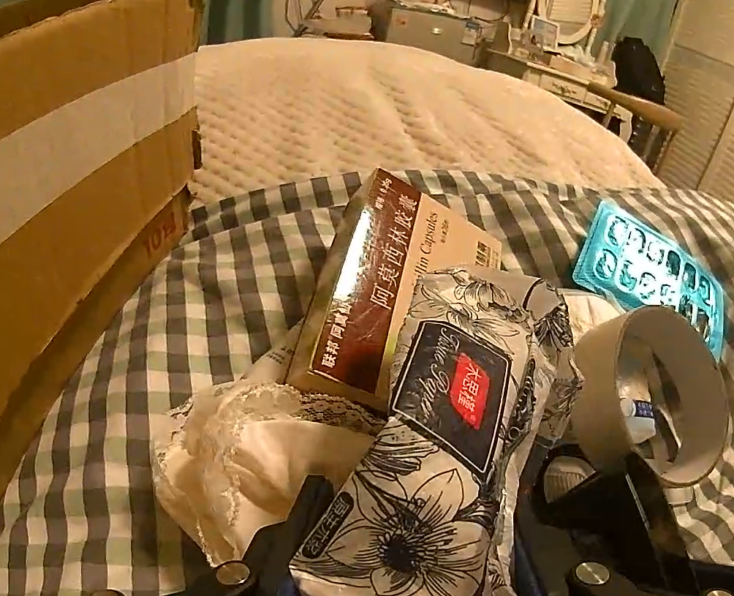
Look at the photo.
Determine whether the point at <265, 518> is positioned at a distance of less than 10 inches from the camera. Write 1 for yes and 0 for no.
1
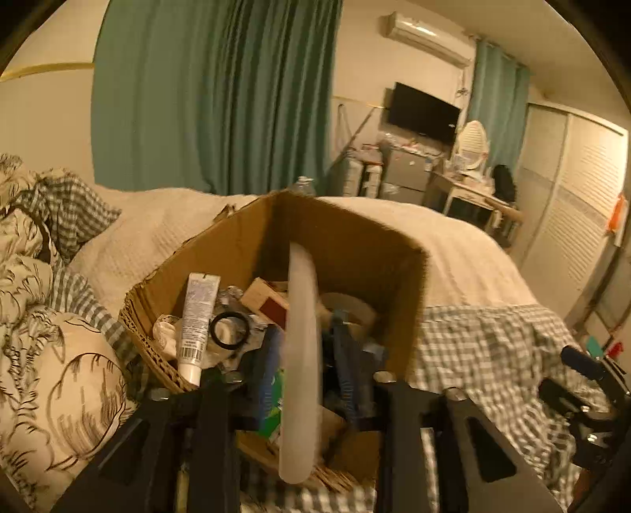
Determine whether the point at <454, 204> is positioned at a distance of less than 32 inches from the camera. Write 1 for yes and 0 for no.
0
